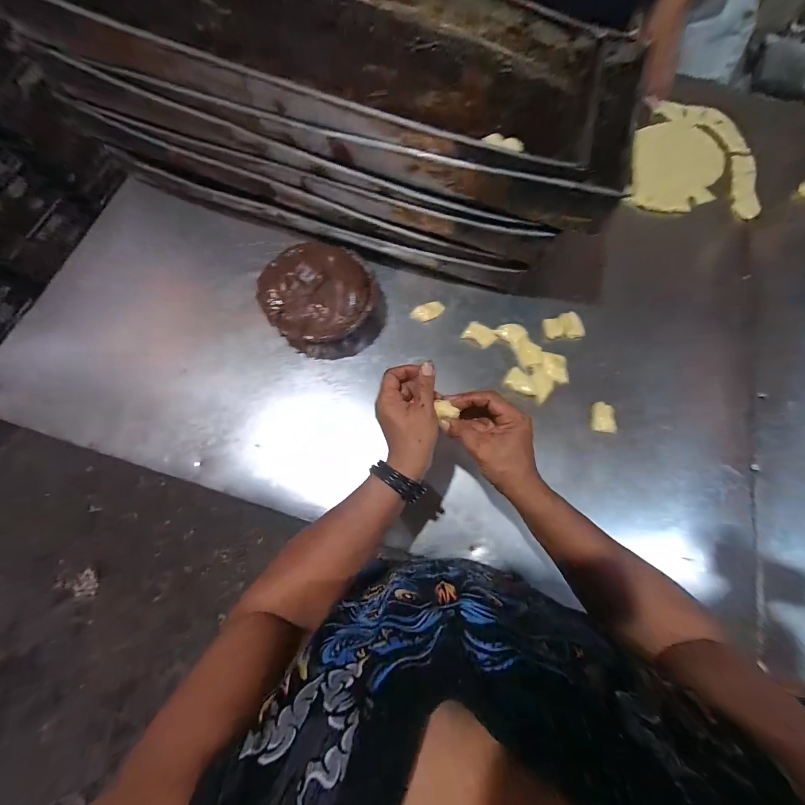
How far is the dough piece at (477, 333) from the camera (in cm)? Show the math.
Edge pixels: (466, 327), (496, 341)
Physical span ≈ 5.7 cm
Span in pixels = √((496 − 466)² + (341 − 327)²) = 33 px
Focal length ≈ 340 px
Distance = focal length × physical span / span in pixels = 340 × 5.7 / 33 = 58.7 cm
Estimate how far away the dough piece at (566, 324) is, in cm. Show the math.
Edge pixels: (541, 325), (583, 325)
Physical span ≈ 7.4 cm
Span in pixels = 583 − 541 = 42 px
Distance = focal length × physical span / span in pixels = 340 × 7.4 / 42 = 59.9 cm
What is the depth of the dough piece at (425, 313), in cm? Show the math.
Edge pixels: (410, 317), (445, 306)
Physical span ≈ 6.3 cm
Span in pixels = √((445 − 410)² + (317 − 306)²) = 37 px
Distance = focal length × physical span / span in pixels = 340 × 6.3 / 37 = 57.9 cm
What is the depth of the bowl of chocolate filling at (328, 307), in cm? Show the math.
Edge pixels: (257, 301), (384, 301)
Physical span ≈ 21.0 cm
Span in pixels = 384 − 257 = 127 px
Distance = focal length × physical span / span in pixels = 340 × 21.0 / 127 = 56.2 cm
